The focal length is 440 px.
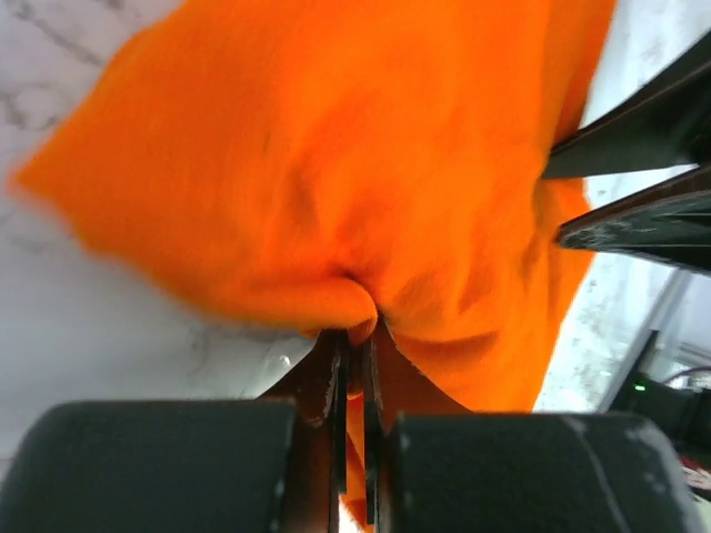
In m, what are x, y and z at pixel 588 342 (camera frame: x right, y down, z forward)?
(0.201, 0.066, 0.384)

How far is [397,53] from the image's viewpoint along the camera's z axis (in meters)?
0.133

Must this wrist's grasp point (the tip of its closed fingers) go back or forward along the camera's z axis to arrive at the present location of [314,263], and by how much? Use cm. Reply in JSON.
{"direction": "back", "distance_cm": 2.1}

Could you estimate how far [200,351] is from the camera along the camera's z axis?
118mm

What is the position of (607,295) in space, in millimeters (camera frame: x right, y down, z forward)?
(218, 25, 384)

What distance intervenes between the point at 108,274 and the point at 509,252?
15.9cm

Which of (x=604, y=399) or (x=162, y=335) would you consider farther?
(x=604, y=399)

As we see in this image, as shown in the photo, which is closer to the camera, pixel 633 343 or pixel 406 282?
pixel 406 282

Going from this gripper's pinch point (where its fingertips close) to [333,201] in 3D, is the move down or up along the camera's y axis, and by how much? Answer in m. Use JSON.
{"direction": "up", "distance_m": 0.038}

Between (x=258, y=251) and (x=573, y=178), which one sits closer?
(x=258, y=251)

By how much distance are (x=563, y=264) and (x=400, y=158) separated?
143 millimetres

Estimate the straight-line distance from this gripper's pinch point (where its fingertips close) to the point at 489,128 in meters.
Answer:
0.093

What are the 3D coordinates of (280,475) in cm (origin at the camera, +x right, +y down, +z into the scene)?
(-0.6, 1.6, 3.4)

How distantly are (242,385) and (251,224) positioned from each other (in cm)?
5.1

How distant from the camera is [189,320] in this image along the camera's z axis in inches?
4.46

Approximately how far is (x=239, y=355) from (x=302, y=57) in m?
0.084

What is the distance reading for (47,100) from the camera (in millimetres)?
81

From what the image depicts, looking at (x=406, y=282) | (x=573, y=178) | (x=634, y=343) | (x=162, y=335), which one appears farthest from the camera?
(x=634, y=343)

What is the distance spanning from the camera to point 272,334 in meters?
0.134

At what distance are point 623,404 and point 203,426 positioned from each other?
0.644 m

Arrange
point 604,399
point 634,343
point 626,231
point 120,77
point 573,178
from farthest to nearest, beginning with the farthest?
point 634,343
point 604,399
point 573,178
point 626,231
point 120,77

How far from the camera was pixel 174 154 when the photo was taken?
9.6cm

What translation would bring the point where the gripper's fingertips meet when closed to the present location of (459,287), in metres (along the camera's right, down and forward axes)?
(0.040, -0.011, 0.020)

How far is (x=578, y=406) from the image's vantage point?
42.7 cm

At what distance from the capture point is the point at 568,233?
185mm

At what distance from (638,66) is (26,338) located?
0.348 meters

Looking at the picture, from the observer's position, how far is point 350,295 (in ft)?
0.422
